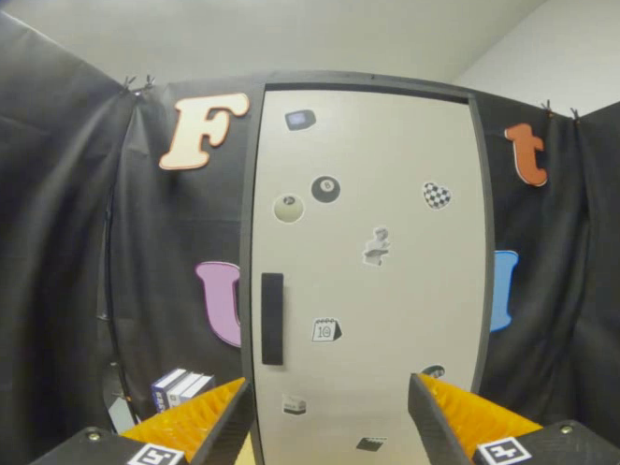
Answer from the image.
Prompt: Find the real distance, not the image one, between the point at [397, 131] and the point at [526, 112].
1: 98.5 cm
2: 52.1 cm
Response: 1

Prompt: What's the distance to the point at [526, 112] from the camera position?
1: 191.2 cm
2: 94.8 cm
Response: 2

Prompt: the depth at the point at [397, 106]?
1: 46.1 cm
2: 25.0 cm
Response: 1

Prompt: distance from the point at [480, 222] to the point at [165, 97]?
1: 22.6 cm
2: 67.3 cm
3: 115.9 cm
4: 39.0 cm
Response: 3

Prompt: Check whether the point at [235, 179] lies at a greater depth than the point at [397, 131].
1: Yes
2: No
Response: 1

